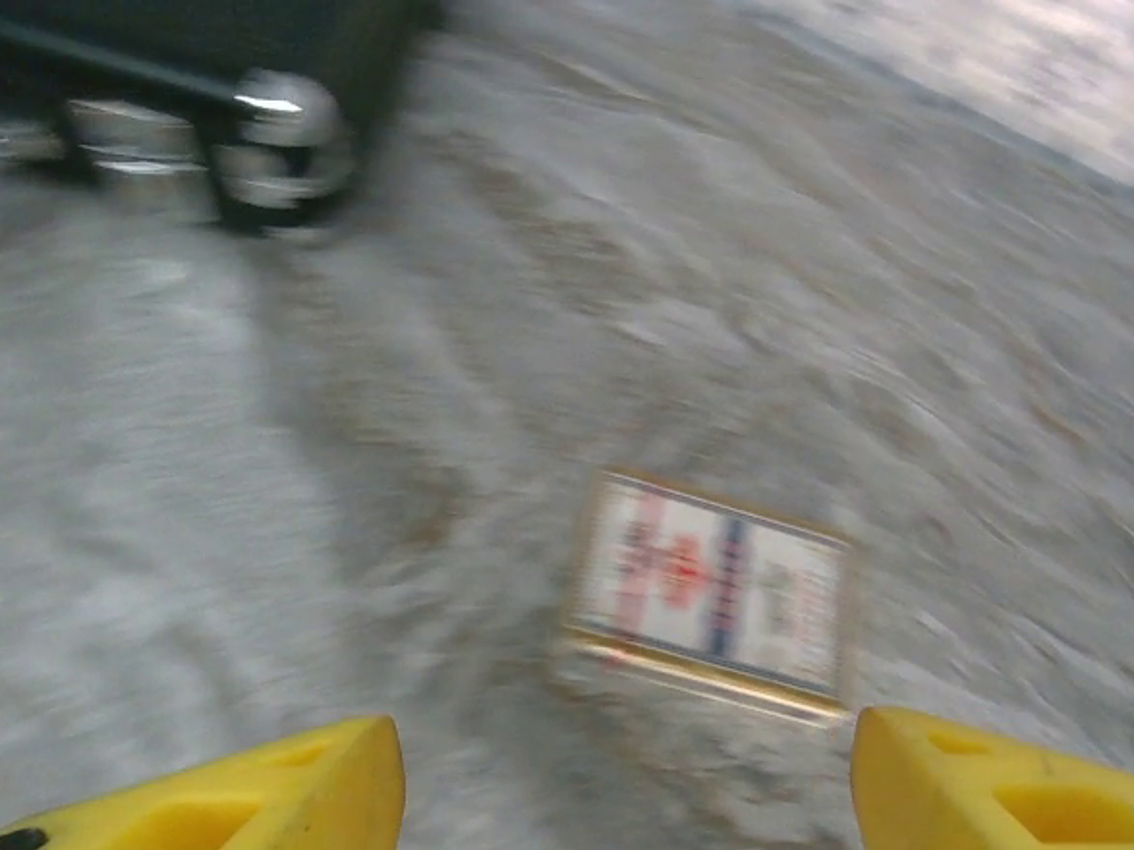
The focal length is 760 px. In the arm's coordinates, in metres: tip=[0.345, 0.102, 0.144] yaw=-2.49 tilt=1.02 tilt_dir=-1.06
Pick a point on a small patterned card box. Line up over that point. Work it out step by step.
Small patterned card box: pixel (709, 590)
Going straight down, the gripper lands at: (521, 847)
Gap right in the image ≈ 0.051 m
Gap up in the image ≈ 0.068 m
Image right, in the arm's axes = (cos(yaw), sin(yaw)) = (cos(-2.49), sin(-2.49)) = (-0.795, -0.606)
Image up, in the arm's axes = (-sin(yaw), cos(yaw)) = (0.606, -0.795)
Move = gap right × image right + gap up × image up = 0.051 × (-0.795, -0.606) + 0.068 × (0.606, -0.795) = (0.001, -0.085) m
Goal = tip + move = (0.345, 0.102) + (0.001, -0.085) = (0.346, 0.017) m
Length of the move = √(0.001² + (-0.085)²) = 0.085 m
Already lined up (within 0.02 m)? 0.085 ≥ 0.02, so no
